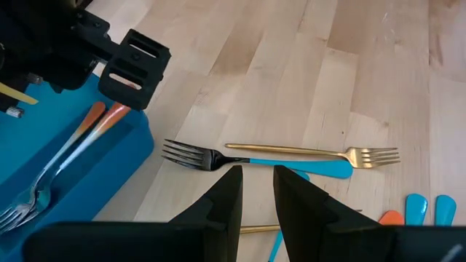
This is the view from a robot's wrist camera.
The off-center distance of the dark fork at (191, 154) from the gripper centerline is six centimetres to the left.
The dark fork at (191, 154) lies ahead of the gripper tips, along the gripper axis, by fourteen centimetres.
